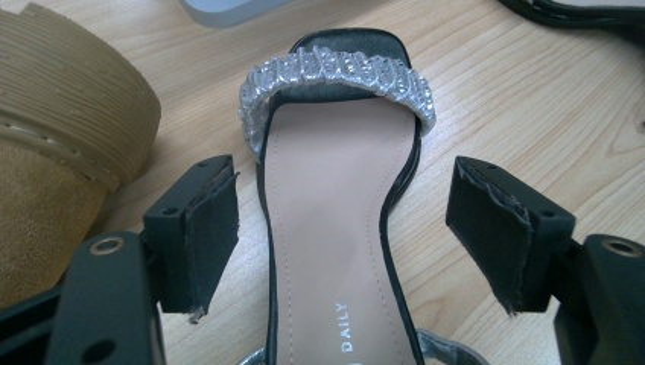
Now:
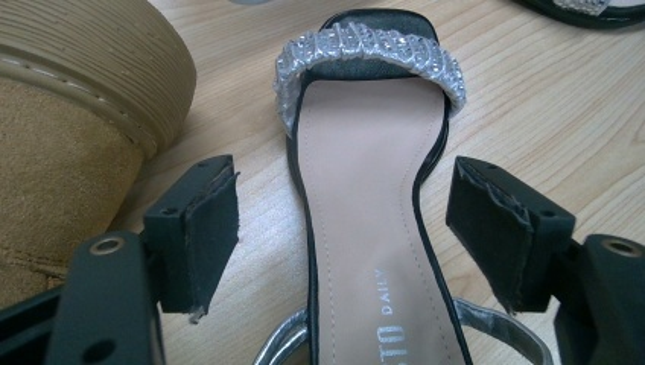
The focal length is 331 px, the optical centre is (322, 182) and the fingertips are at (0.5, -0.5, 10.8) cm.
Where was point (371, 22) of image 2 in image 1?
[340, 42]
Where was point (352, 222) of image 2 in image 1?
[316, 252]
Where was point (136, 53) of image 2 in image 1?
[86, 92]
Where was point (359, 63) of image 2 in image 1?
[324, 86]
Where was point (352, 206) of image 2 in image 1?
[317, 234]
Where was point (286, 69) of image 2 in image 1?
[249, 96]
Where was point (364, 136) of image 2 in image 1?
[333, 159]
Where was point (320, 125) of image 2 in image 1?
[288, 149]
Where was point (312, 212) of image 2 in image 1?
[276, 243]
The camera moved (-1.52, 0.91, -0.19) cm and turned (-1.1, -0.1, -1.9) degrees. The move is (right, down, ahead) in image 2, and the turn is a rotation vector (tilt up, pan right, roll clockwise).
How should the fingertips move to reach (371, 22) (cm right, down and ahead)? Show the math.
Match in image 1: (340, 42)
Lens distortion: small
With the camera's turn undone = (340, 42) rotated by (1.1, 0.1, 1.9) degrees = (346, 35)
Disparity in x = 346 - 371 = -25 px
Pixels from centre = 346 - 322 = 24 px
Depth = (focal length * move right - pixels from centre * move ahead) / disparity = (331 * (-1.52) - 24 * (-0.19)) / (-25) = (-503.12 - (-4.56)) / (-25) = -498.56 / (-25) = 19.9 cm
Right of the camera = (x - centre x) * depth / focal length = (371 - 322) * 19.9 / 331 = 2.9 cm
Down from the camera = (y - centre y) * depth / focal length = (22 - 182) * 19.9 / 331 = -9.6 cm
From the fingertips = (right, down, depth) - fingertips = (2.9, -9.6, 19.9) - (0.5, -0.5, 10.8) = (2.4, -9.1, 9.1) cm
Is that point where the fingertips would close? no
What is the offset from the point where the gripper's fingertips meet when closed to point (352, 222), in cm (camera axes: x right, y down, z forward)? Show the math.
Match in image 1: (316, 252)
Lens distortion: small
With the camera's turn undone = (316, 252) rotated by (1.1, 0.1, 1.9) degrees = (314, 245)
Disparity in x = 314 - 352 = -38 px
Pixels from centre = 314 - 322 = -8 px
Depth = (focal length * move right - pixels from centre * move ahead) / disparity = (331 * (-1.52) - (-8) * (-0.19)) / (-38) = (-503.12 - 1.52) / (-38) = -504.64 / (-38) = 13.3 cm
Right of the camera = (x - centre x) * depth / focal length = (352 - 322) * 13.3 / 331 = 1.2 cm
Down from the camera = (y - centre y) * depth / focal length = (222 - 182) * 13.3 / 331 = 1.6 cm
From the fingertips = (right, down, depth) - fingertips = (1.2, 1.6, 13.3) - (0.5, -0.5, 10.8) = (0.7, 2.1, 2.5) cm
Is that point where the fingertips would close? no
